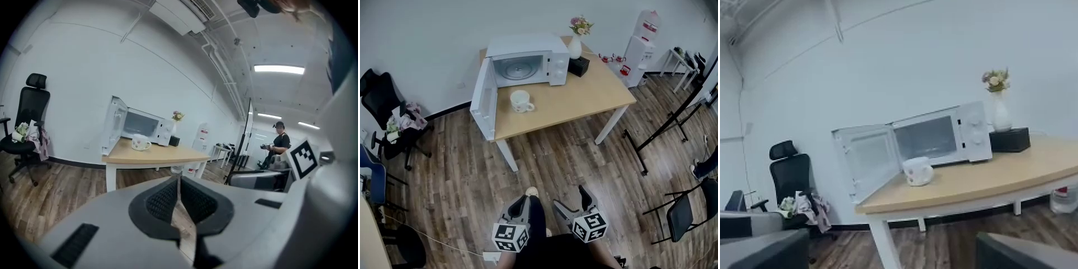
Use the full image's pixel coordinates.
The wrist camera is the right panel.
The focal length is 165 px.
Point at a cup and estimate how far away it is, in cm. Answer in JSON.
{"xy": [918, 170], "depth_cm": 57.1}
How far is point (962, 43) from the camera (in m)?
1.276
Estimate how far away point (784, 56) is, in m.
1.734
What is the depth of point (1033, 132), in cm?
123.0
